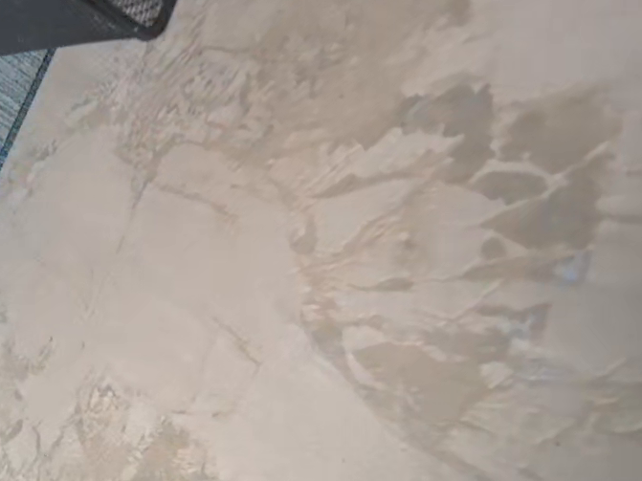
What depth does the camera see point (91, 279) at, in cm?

35.3

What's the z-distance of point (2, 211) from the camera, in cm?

48.9

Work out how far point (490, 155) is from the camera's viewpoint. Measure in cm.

23.3

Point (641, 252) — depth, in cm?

19.5

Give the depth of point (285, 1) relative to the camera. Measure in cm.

34.8

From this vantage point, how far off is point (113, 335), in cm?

31.6

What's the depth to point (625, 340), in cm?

18.6

